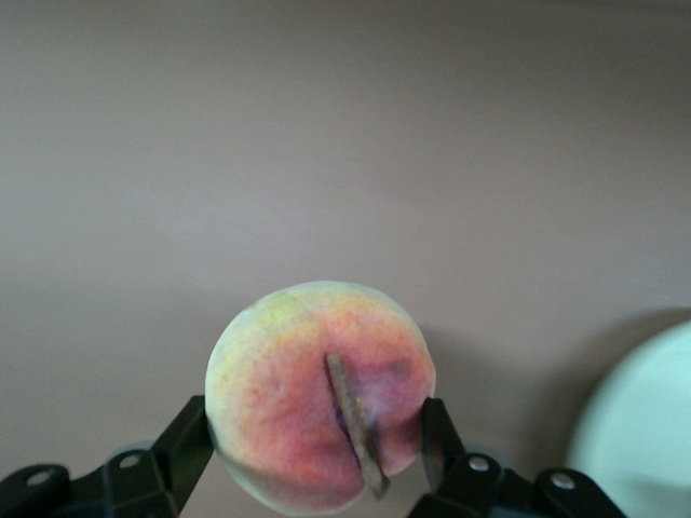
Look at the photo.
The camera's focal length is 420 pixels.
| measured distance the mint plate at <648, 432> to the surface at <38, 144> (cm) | 46.1 |
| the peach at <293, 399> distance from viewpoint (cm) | 13.2 |
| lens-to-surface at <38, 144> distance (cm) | 31.0 |
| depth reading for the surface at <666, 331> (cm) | 26.2 |
